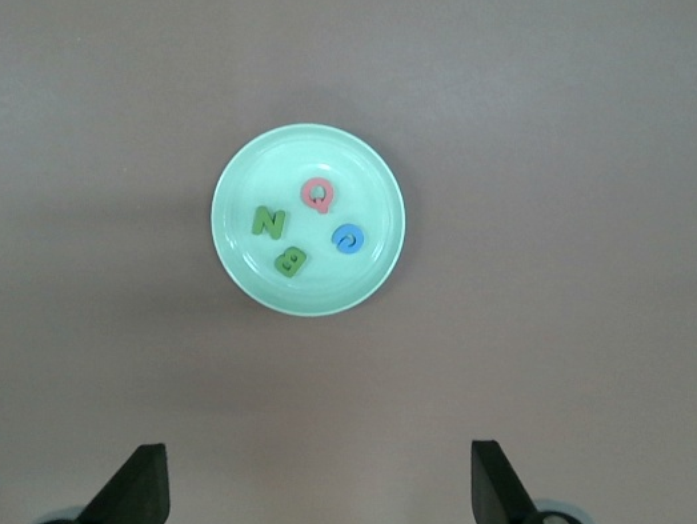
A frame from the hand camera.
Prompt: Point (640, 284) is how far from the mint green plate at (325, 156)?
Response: 14.7 inches.

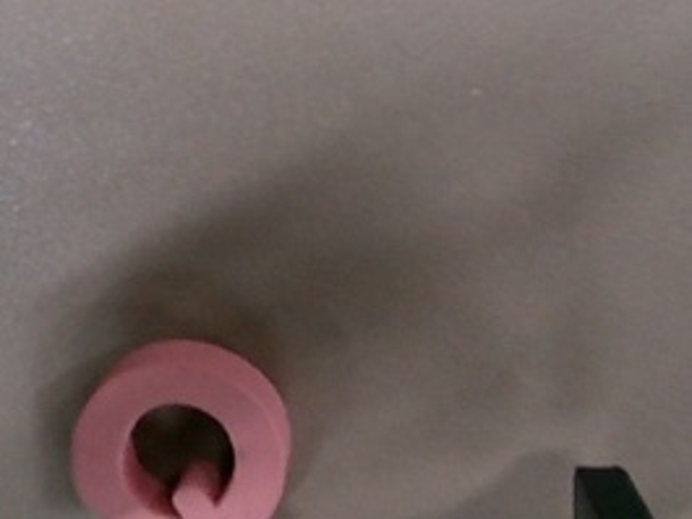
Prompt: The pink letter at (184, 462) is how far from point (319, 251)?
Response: 1.7 inches.

